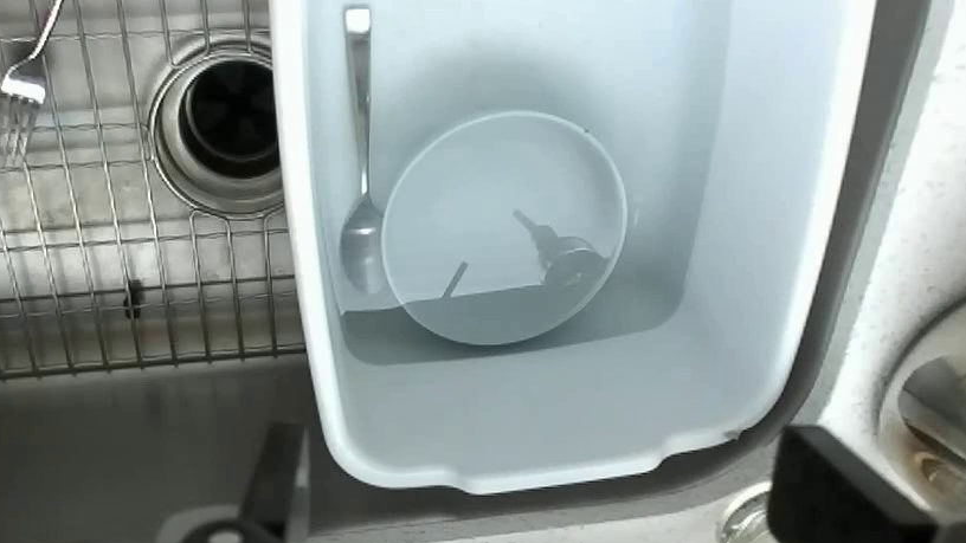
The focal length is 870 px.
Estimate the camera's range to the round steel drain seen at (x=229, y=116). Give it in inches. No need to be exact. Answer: 25 in
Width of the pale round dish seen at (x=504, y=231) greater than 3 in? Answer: yes
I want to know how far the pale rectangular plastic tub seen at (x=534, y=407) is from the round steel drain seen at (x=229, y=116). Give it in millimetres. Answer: 304 mm
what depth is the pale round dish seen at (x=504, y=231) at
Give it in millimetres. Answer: 592 mm
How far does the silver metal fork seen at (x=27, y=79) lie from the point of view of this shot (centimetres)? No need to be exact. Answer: 58 cm
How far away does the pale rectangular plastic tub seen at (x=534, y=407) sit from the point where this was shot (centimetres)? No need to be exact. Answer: 55 cm
